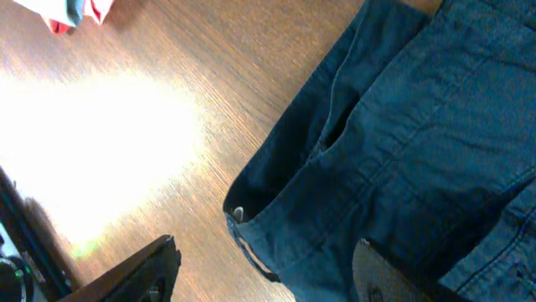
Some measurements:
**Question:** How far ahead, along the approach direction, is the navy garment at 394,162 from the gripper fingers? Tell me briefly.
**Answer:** The gripper's remaining advance to be level with the navy garment at 394,162 is 8.6 centimetres.

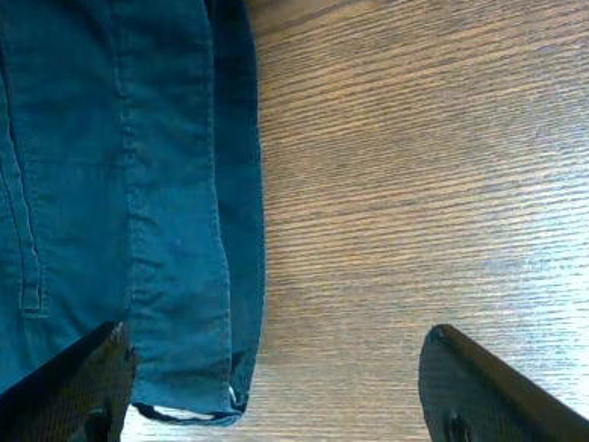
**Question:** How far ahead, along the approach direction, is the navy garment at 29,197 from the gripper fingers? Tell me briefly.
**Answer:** The gripper's remaining advance to be level with the navy garment at 29,197 is 12.1 centimetres.

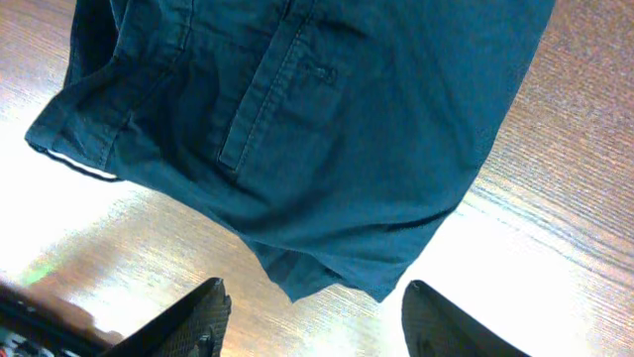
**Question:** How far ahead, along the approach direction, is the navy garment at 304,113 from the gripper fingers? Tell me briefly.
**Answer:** The gripper's remaining advance to be level with the navy garment at 304,113 is 10.3 centimetres.

